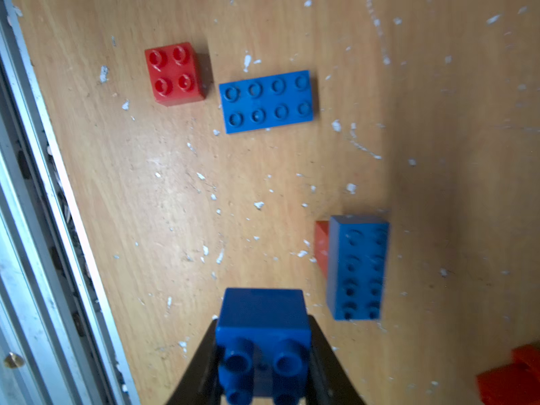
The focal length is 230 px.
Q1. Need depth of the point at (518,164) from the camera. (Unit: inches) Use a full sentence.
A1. Looking through the camera, the point at (518,164) is about 7.9 inches away.

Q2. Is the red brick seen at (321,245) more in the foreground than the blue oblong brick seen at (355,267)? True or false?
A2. False.

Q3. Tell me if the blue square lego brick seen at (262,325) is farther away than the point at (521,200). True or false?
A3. False.

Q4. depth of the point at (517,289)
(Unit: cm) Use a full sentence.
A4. The depth of the point at (517,289) is 22.9 centimetres.

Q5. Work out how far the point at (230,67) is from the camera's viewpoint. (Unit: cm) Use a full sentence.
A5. From where the picture was taken, the point at (230,67) is about 17.0 centimetres away.

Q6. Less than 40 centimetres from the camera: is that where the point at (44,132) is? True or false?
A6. True.

